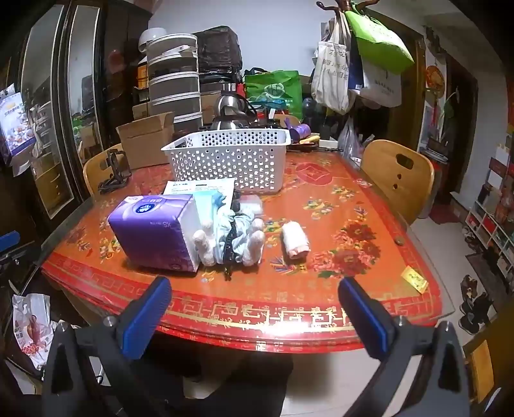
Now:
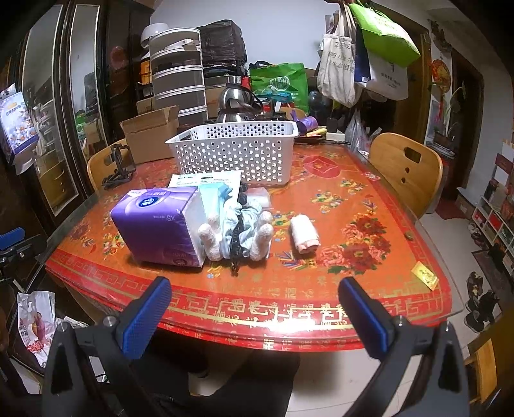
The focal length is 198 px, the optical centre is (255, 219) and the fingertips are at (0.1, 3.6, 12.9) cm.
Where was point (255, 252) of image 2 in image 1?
[247, 258]
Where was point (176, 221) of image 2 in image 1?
[172, 227]
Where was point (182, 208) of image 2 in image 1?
[178, 215]
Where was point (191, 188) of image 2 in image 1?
[186, 196]
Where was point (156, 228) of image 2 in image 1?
[153, 233]
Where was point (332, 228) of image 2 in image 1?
[323, 234]
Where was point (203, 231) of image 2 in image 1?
[197, 237]
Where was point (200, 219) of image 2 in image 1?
[194, 225]
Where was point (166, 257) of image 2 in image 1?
[162, 262]
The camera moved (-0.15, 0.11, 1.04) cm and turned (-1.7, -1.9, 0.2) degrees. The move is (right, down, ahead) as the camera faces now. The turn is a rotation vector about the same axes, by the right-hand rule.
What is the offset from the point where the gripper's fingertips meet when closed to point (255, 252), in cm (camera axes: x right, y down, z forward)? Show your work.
Same point in image 1: (247, 258)
Lens distortion: small
Without the rotation = (247, 258) rotated by (1.7, 1.9, -0.2) degrees = (254, 252)
Shift in x = 254 - 255 = -1 px, too small to triangulate
Depth: about 24.5 cm
Right of the camera: about -0.1 cm
Down from the camera: about 4.2 cm
Offset = (right, down, depth) - fingertips = (-0.1, 4.2, 24.5) - (0.1, 3.6, 12.9) = (-0.2, 0.6, 11.6) cm
Between the fingers? no
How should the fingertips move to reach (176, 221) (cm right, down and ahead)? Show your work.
Same point in image 1: (172, 227)
Lens distortion: small
Without the rotation = (172, 227) rotated by (1.7, 1.9, -0.2) degrees = (180, 221)
Shift in x = 180 - 176 = 4 px, too small to triangulate
Depth: about 20.2 cm
Right of the camera: about -8.6 cm
Down from the camera: about 0.2 cm
Offset = (right, down, depth) - fingertips = (-8.6, 0.2, 20.2) - (0.1, 3.6, 12.9) = (-8.7, -3.4, 7.3) cm
Between the fingers? no
